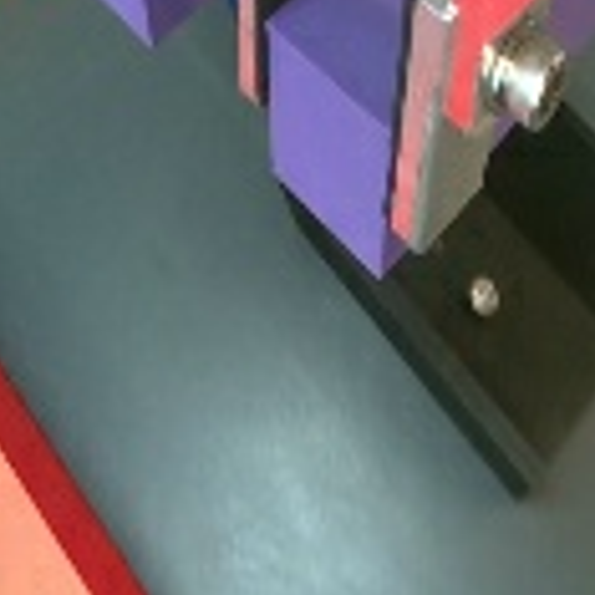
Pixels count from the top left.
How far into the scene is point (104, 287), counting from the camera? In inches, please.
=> 13.3 in.
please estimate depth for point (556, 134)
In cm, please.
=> 28.4 cm.
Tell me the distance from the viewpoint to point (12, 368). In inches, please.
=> 13.3 in.
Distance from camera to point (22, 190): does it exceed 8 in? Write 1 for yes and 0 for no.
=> 1
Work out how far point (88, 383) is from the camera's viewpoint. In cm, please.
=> 33.0 cm.
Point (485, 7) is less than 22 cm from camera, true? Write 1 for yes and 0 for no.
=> 1
